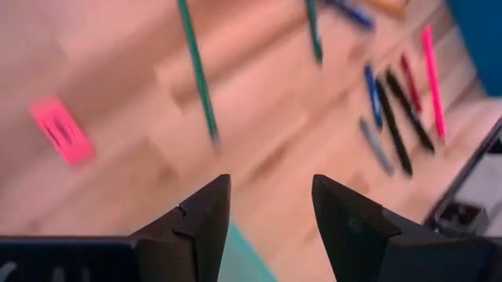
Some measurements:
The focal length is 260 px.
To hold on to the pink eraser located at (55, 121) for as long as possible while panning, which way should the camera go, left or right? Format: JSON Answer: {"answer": "left"}
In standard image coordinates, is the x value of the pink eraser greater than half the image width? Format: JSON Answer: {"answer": "no"}
